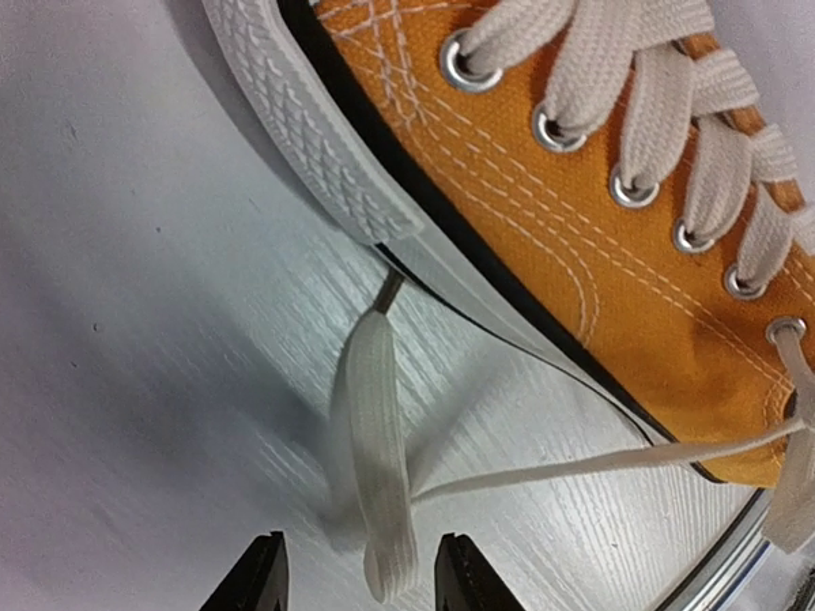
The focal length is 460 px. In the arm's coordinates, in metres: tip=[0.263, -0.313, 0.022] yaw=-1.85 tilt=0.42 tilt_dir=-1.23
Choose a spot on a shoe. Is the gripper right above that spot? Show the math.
Shoe: at (568, 166)
Where the gripper would land: (340, 501)
Offset right in the image ≈ 0.026 m
Offset up in the image ≈ 0.079 m
Image right, in the arm's axes = (cos(yaw), sin(yaw)) = (cos(-1.85), sin(-1.85)) = (-0.276, -0.961)
Image up, in the arm's axes = (-sin(yaw), cos(yaw)) = (0.961, -0.276)
Move = offset right · image right + offset up · image up = 0.026 · (-0.276, -0.961) + 0.079 · (0.961, -0.276) = (0.069, -0.047) m
Goal = tip + move = (0.263, -0.313) + (0.069, -0.047) = (0.332, -0.360) m
Distance to move = √(0.069² + (-0.047)²) = 0.083 m
Lined up (within 0.02 m)? 0.083 ≥ 0.02, so no
